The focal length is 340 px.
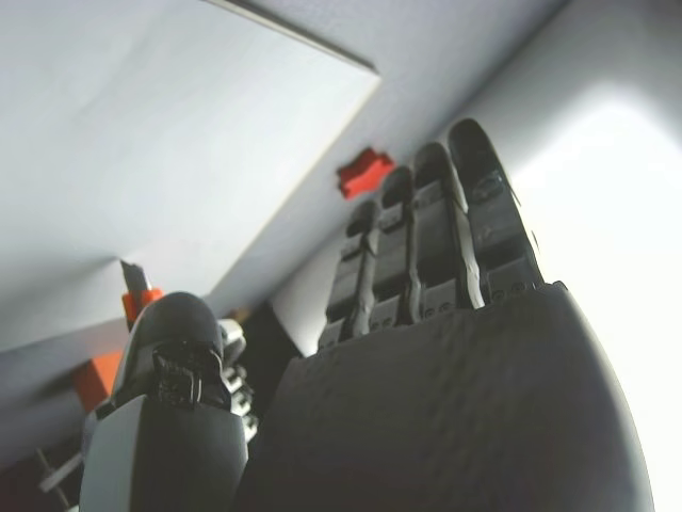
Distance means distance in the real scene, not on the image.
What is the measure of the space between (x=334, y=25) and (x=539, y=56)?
25.7cm

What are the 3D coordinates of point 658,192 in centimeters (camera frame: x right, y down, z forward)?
(27.2, -6.7, 31.2)

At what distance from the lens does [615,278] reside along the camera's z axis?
1.140ft

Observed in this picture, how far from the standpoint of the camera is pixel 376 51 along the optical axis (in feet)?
0.647

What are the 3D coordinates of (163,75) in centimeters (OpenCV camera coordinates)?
(-7.2, -7.0, 12.6)

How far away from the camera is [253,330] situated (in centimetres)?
60.1

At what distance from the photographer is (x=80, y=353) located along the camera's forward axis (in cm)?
29.9

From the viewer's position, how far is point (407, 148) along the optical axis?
0.361 meters

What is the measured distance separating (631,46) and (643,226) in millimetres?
159

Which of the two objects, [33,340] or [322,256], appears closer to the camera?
[33,340]

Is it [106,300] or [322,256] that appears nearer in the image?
[106,300]

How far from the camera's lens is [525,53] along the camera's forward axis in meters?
0.328

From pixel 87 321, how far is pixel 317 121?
224 millimetres

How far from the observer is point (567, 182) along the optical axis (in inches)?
13.54

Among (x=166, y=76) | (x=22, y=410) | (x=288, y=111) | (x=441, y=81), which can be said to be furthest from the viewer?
(x=22, y=410)

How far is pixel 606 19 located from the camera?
29.2 centimetres

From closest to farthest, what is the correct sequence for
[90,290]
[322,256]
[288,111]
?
[288,111] < [90,290] < [322,256]

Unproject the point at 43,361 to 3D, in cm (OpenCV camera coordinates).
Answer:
(-25.2, 7.6, 26.9)

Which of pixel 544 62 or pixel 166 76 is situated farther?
pixel 544 62

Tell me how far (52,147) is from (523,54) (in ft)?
1.225

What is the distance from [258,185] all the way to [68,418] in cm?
47.1

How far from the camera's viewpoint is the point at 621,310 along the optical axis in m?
0.353

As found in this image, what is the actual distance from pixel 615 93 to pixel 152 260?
1.333ft
